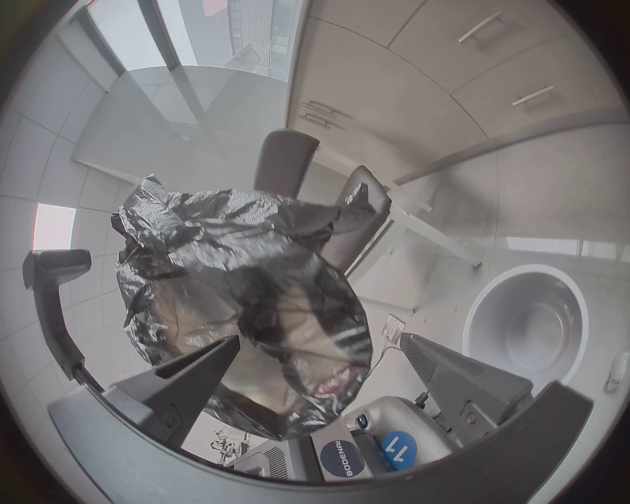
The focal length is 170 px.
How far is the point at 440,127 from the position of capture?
1.401 feet

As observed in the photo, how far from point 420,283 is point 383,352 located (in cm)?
36.9

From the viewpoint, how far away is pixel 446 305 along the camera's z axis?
50.8cm

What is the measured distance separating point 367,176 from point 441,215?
1.484ft

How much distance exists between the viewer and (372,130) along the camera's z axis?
59.3 centimetres

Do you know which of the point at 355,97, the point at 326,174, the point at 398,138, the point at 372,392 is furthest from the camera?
the point at 326,174

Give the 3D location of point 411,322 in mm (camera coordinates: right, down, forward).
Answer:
(407, 297, 630)

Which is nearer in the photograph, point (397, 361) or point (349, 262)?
point (349, 262)

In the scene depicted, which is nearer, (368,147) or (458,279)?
(458,279)

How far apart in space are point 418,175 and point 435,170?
11.1cm

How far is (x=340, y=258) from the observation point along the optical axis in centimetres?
42.8

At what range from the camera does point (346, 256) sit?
41.4cm

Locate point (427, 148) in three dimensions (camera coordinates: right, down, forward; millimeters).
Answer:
(465, -430, 561)

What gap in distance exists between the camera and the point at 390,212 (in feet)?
1.098

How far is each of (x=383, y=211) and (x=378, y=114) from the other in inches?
18.47

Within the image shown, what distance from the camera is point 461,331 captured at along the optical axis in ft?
1.365

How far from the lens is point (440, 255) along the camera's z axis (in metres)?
0.604

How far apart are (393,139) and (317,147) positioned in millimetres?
338

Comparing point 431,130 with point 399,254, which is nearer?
point 431,130

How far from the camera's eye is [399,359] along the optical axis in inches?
24.06

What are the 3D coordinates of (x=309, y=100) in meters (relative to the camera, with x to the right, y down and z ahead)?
(-0.024, -0.596, 0.532)

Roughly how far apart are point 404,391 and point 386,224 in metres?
0.669

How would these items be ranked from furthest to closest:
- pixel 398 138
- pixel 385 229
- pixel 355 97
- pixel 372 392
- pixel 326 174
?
1. pixel 326 174
2. pixel 372 392
3. pixel 398 138
4. pixel 355 97
5. pixel 385 229
